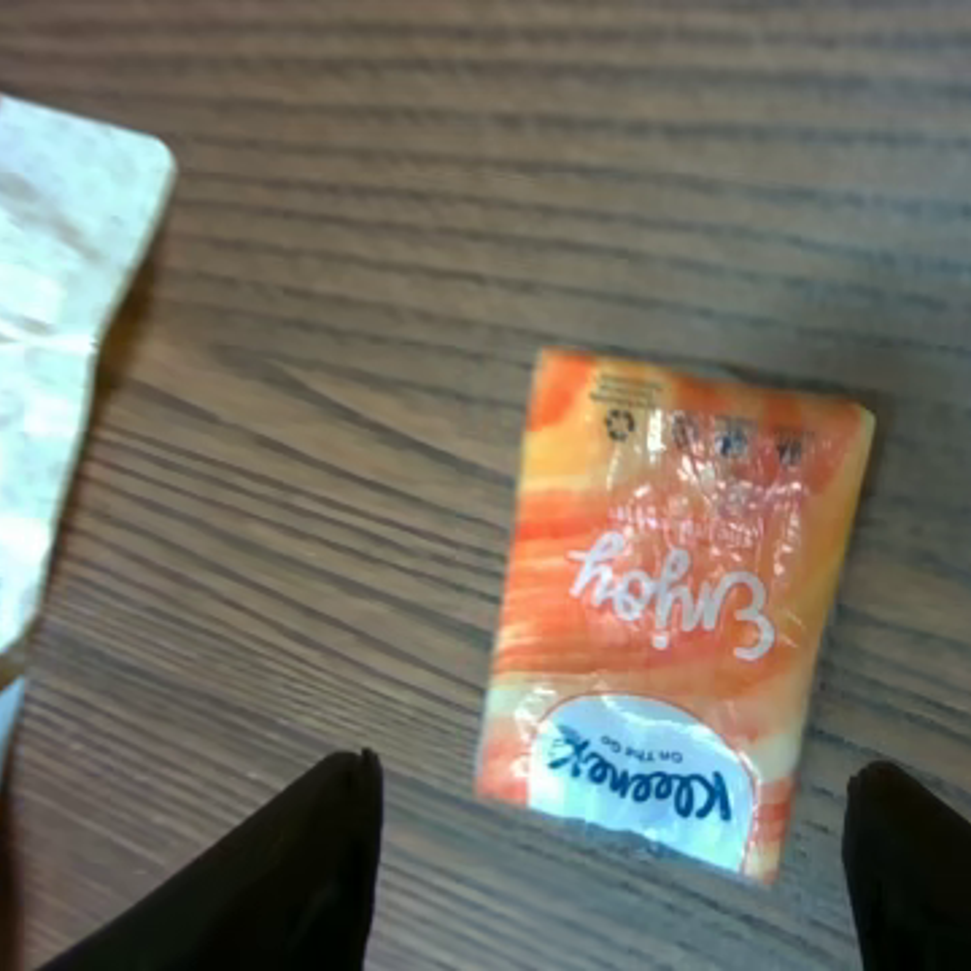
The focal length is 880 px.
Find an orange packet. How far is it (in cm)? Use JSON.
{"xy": [691, 476], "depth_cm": 12.8}
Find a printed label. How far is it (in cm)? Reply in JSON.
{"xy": [637, 770], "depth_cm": 13.4}
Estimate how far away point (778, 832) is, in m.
0.13
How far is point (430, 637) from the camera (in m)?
0.17
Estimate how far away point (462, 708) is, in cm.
17.1
